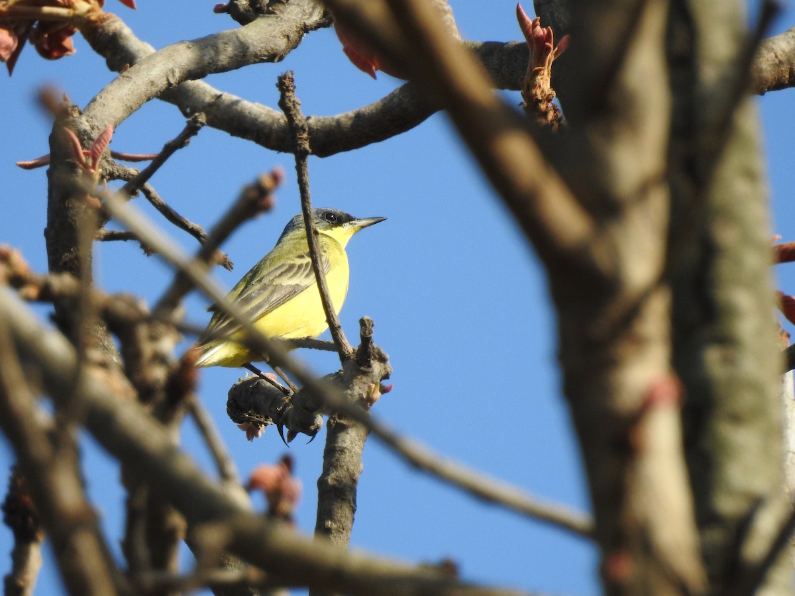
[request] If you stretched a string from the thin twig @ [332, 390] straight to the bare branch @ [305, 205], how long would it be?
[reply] 8.4 in
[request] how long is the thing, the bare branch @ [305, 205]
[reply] 5.8 in
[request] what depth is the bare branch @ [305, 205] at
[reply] 28.2 in
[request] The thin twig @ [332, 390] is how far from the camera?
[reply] 20.5 in
